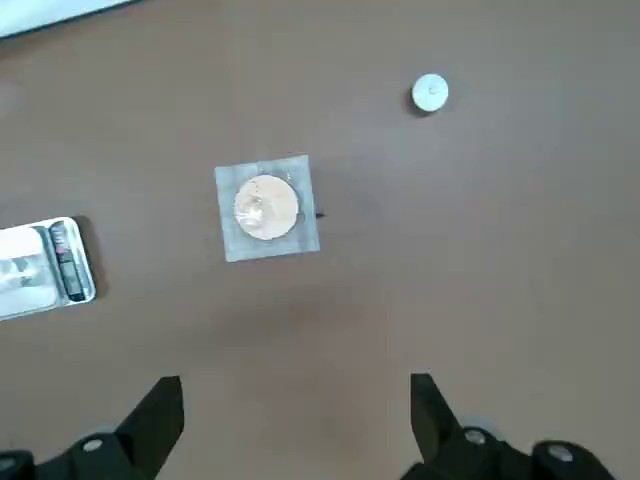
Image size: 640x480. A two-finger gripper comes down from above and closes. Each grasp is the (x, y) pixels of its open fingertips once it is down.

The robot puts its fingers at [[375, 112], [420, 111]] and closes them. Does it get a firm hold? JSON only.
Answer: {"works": false, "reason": "finger_hits_object"}

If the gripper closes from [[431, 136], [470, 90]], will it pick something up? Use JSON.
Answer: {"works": false, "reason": "misses"}

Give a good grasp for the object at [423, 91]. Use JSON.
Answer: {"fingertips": [[408, 81], [446, 110]]}

